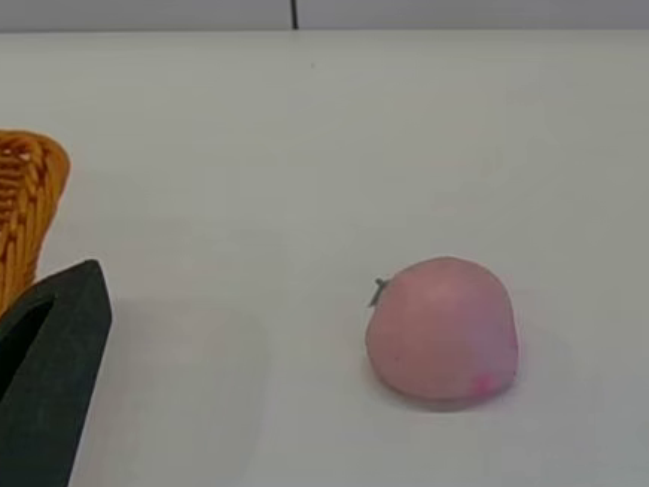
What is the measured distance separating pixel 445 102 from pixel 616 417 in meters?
0.305

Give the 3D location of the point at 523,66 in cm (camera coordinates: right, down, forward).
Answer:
(14.2, -12.4, 68.7)

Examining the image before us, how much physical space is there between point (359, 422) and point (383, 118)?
0.281 meters

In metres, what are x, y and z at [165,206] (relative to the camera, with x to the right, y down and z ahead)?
(-0.088, -0.020, 0.550)

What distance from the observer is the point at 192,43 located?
74.8 centimetres

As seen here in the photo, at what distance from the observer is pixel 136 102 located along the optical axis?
668mm

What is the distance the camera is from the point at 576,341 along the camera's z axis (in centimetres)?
43.1

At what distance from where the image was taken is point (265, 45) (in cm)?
73.7

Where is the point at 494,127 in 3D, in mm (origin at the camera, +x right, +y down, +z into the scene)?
(109, -72, 611)

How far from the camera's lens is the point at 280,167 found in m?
0.580

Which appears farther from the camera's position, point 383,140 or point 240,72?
point 240,72

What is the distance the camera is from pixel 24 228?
391mm

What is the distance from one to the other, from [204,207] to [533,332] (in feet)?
0.674

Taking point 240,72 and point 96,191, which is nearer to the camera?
point 96,191

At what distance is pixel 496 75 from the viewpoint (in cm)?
67.5

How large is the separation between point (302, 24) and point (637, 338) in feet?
1.341

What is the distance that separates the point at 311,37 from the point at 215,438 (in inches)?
16.66

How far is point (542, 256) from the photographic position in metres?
0.489

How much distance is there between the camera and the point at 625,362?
1.369 ft

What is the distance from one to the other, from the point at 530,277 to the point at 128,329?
0.646 ft
